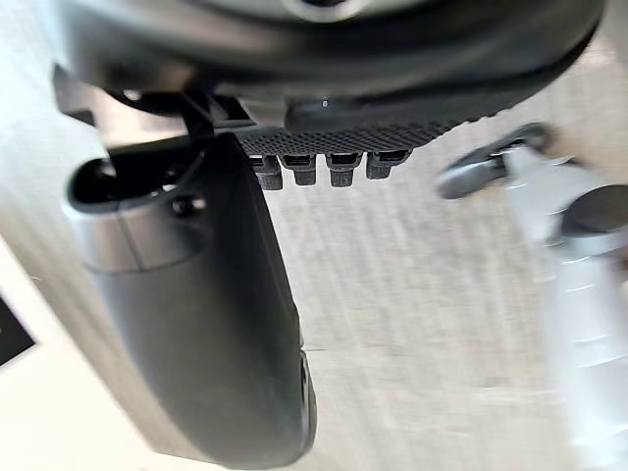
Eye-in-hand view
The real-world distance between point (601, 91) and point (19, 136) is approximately 160.2 centimeters.
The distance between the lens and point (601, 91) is 49.5 centimeters.
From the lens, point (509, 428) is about 78.5 centimeters away.
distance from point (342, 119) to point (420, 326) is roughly 78.4 centimeters
